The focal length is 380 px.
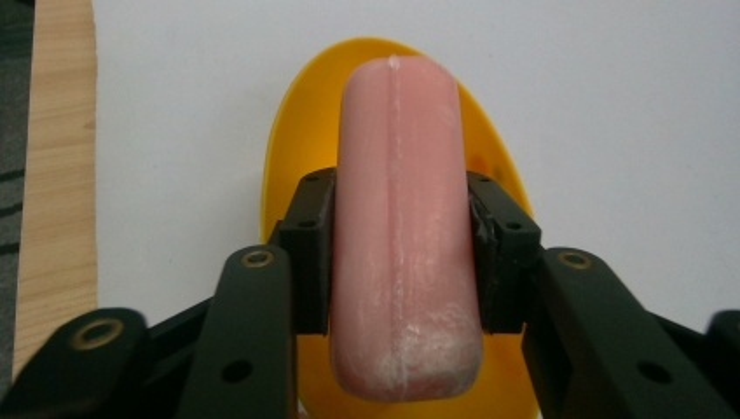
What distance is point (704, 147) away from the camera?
0.596 feet

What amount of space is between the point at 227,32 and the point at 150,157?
0.080 meters

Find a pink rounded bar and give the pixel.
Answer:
[398, 217]

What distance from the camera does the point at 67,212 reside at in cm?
18.0

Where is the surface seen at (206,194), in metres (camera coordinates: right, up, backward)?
(-0.073, 0.007, -0.168)

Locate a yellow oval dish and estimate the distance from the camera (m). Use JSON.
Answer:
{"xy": [301, 142], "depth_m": 0.120}

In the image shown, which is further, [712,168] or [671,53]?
[671,53]

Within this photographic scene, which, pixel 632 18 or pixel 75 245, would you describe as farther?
pixel 632 18

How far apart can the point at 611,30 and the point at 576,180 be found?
10.3 centimetres

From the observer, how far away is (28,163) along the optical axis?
0.622 ft

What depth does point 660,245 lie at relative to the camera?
0.532 ft

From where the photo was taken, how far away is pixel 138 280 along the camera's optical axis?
154mm

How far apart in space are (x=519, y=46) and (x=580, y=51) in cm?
3.4

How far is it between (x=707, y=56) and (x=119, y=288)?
1.023 ft

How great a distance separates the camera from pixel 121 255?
0.519 ft

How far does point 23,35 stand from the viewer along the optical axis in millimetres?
879

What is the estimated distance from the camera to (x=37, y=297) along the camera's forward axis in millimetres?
164

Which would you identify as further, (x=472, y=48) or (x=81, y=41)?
(x=81, y=41)

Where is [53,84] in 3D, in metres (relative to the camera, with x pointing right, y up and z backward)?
(-0.176, 0.069, -0.208)
